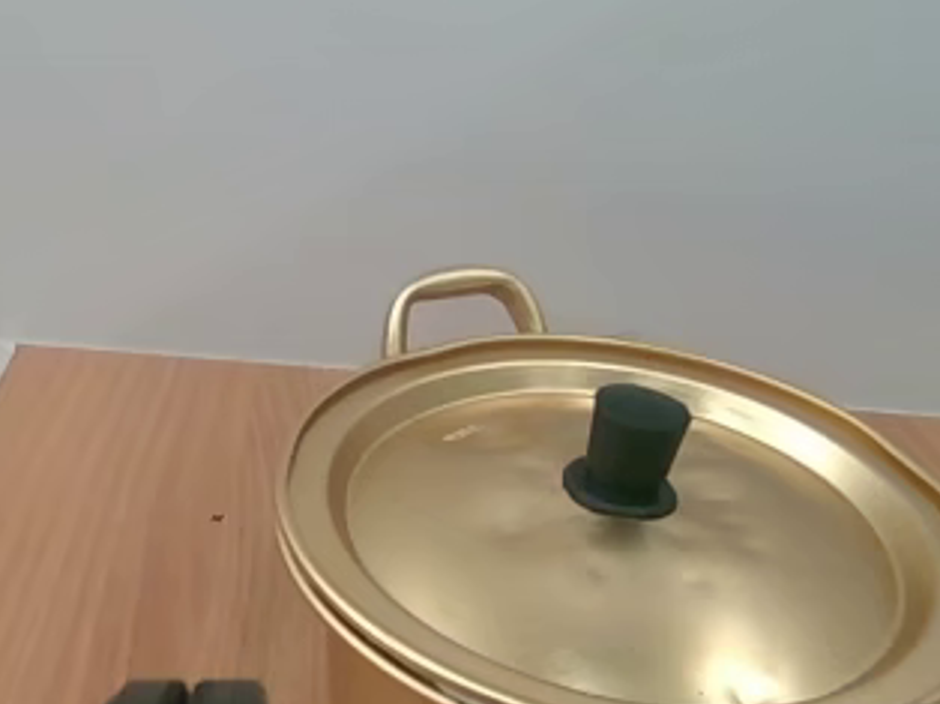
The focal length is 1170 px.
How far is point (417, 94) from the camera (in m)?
0.434
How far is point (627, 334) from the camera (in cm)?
48.2
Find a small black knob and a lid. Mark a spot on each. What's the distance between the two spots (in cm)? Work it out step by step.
Small black knob: pixel (642, 426), depth ≈ 26.7 cm
Lid: pixel (621, 543), depth ≈ 26.6 cm
Offset in the image plane ≈ 2.7 cm
Depth offset = 26.7 - 26.6 = 0.1 cm
Distance = sqrt(offset in the image plane^2 + depth offset^2) = sqrt(2.7^2 + 0.1^2) = 2.7 cm
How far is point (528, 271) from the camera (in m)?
0.469
